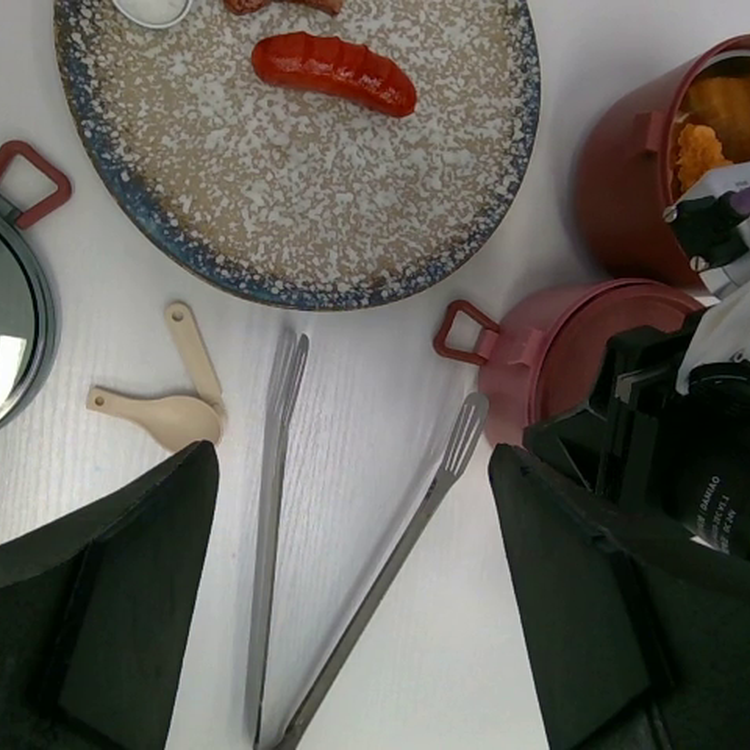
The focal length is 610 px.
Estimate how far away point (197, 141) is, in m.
0.334
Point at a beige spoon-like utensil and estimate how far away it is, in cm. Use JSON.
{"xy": [178, 421], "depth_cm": 34.5}
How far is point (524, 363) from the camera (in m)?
0.346
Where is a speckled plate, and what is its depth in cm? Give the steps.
Position in the image: (307, 202)
Endpoints: (91, 154), (528, 154)
Apparent span = 528 - 91 = 437 px
Physical span: about 25.3 cm
Distance = focal length * physical span / apparent span = 610 * 25.3 / 437 = 35.3 cm
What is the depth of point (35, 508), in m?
0.334
